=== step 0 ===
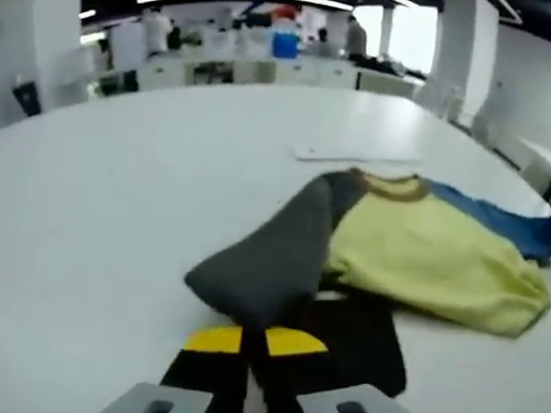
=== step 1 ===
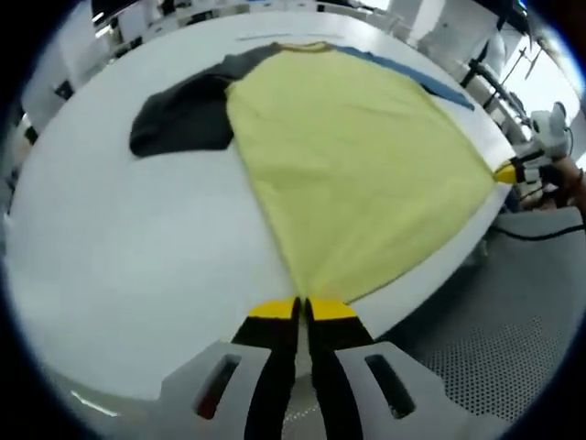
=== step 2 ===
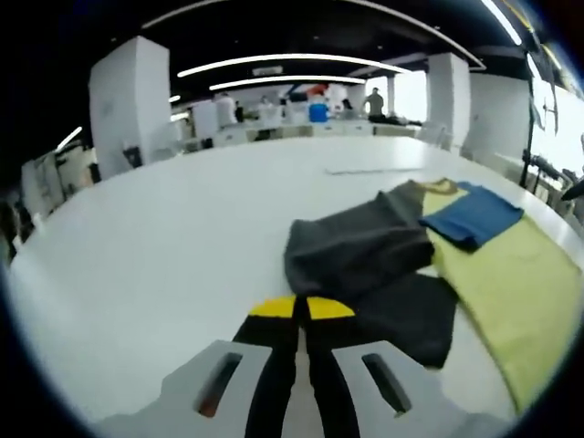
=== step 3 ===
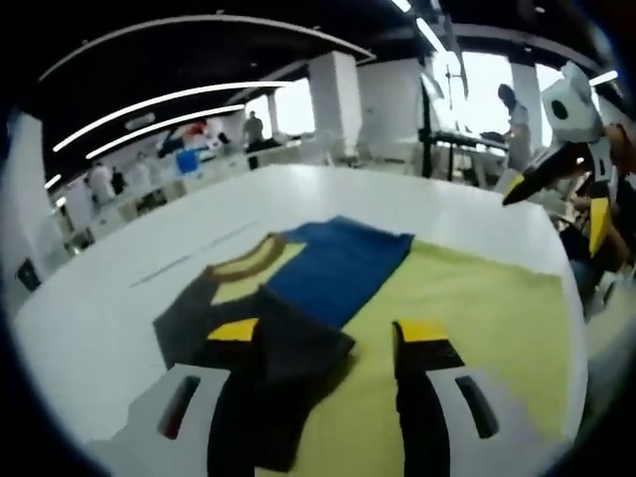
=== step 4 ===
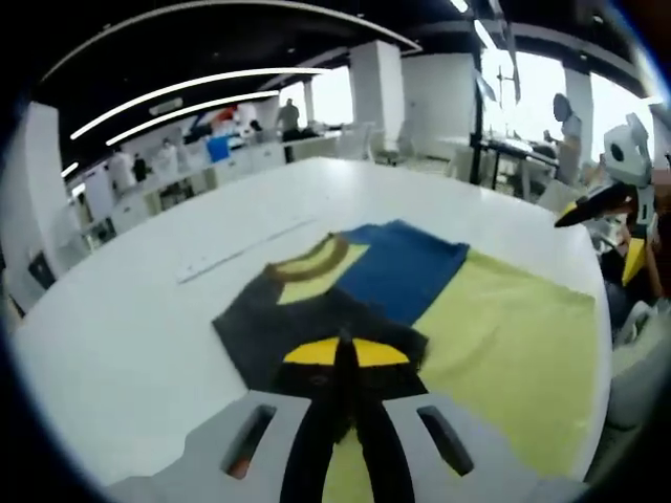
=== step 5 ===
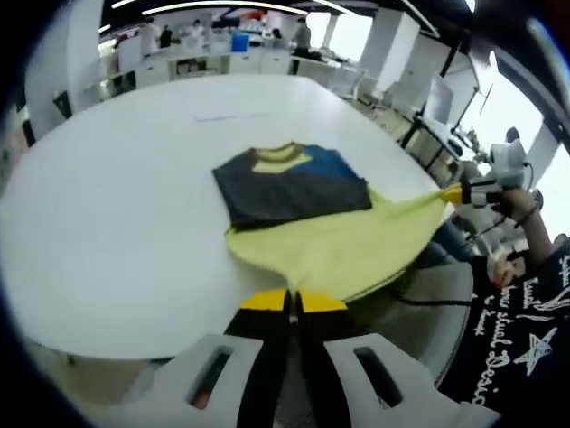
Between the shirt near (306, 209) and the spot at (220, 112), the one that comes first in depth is the shirt near (306, 209).
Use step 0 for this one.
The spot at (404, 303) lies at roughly 20 centimetres from the camera.
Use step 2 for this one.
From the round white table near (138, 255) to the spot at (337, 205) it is 29 centimetres.
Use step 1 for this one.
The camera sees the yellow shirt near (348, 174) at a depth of 17 centimetres.
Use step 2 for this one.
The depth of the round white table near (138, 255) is 19 centimetres.
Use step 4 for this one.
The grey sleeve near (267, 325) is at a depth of 22 centimetres.
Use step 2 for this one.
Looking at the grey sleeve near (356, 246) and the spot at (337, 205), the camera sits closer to the grey sleeve near (356, 246).
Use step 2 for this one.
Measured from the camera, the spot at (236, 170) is 48 centimetres away.
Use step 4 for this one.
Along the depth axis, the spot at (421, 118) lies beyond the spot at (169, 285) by 366 centimetres.
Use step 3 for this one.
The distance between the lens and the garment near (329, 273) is 24 centimetres.
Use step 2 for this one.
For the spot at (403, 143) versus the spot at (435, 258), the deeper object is the spot at (403, 143).
